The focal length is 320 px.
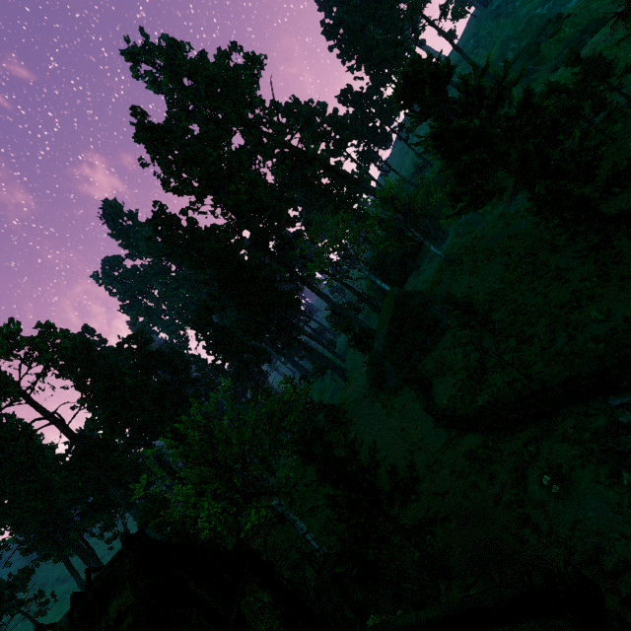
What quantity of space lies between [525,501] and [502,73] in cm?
1808

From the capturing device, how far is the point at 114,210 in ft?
255

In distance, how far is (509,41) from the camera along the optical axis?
59.1 meters

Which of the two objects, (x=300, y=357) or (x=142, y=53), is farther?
(x=300, y=357)

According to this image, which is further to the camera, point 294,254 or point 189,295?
point 189,295

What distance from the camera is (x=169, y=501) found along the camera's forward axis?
63.7 metres

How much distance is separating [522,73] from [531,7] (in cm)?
6609

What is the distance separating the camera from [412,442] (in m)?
18.2

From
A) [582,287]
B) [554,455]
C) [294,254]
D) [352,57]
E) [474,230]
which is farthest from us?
[352,57]

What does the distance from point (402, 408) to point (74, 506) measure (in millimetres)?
54982

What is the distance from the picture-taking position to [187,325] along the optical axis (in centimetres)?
7669

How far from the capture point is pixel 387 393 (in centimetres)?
2648

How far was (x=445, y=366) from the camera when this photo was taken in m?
20.6

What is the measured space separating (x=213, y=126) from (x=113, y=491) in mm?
48608

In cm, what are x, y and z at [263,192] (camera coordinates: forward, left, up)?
(3994, 655, 1554)

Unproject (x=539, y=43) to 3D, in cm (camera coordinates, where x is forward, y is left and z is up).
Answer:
(4666, -3317, 4017)

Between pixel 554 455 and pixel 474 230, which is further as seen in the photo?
pixel 474 230

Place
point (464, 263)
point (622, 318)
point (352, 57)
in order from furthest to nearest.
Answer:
1. point (352, 57)
2. point (464, 263)
3. point (622, 318)

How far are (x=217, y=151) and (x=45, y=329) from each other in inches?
1256

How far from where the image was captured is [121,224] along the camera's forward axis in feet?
251

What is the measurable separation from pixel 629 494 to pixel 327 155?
55.6 metres

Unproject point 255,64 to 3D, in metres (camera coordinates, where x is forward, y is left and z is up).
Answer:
(45.03, 8.51, 35.81)

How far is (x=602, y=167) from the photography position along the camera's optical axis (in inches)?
413
